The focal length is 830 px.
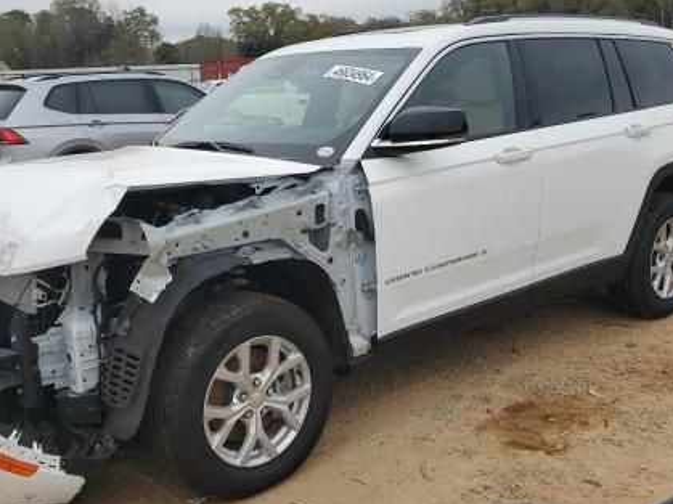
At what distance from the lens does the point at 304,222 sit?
3.58 meters

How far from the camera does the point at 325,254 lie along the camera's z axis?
3658 mm

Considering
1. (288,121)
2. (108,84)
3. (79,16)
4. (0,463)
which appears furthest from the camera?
(79,16)

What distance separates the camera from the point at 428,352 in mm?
5178

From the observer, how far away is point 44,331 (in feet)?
10.7

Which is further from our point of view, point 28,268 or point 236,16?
point 236,16

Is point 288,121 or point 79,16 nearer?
point 288,121

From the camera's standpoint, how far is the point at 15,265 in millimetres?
2900

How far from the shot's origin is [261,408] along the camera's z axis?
3418 millimetres

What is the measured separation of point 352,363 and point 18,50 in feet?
262

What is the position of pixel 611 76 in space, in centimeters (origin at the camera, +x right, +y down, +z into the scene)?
(167, -107, 516)

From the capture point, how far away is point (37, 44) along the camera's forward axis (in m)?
74.4

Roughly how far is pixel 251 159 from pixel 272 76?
1.06 meters

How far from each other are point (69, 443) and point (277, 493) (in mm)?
934

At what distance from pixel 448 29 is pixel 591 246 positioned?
1589 millimetres

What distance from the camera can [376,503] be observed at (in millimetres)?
3483

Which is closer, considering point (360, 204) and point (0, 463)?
point (0, 463)

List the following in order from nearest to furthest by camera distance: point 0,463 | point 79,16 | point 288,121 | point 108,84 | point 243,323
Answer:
1. point 0,463
2. point 243,323
3. point 288,121
4. point 108,84
5. point 79,16

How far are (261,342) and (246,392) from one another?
0.21 m

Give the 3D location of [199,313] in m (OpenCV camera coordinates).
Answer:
(-0.55, 0.25, 3.30)

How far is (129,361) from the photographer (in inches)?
120

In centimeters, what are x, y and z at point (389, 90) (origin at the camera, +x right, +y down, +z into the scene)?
(25, -77, 400)

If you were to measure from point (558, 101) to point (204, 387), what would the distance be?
2718 mm
